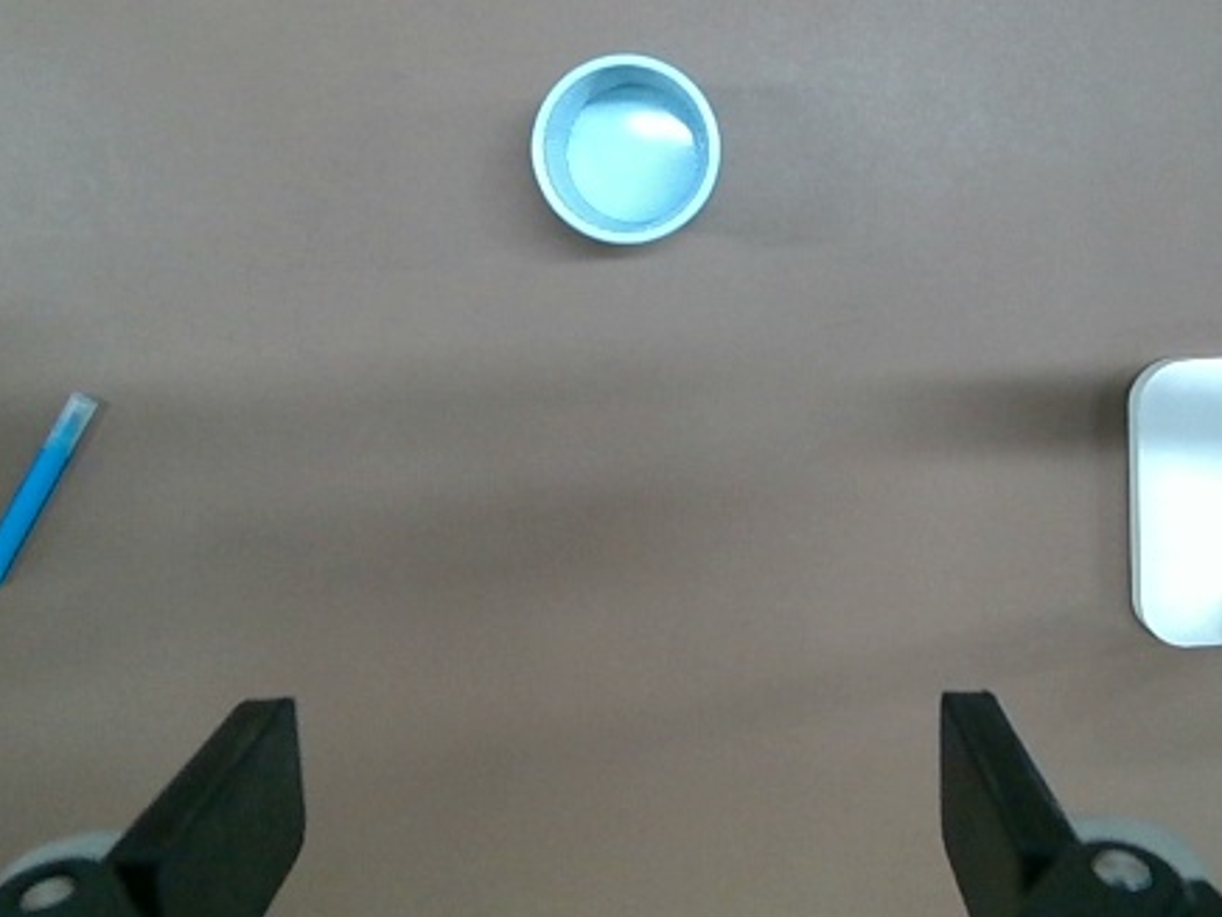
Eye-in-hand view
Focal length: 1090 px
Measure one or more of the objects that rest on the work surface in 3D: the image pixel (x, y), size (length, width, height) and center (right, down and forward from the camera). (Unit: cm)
- light blue cup: [626, 147]; [9.4, 9.3, 6.7]; [1.0, -16.3, 57.2] cm

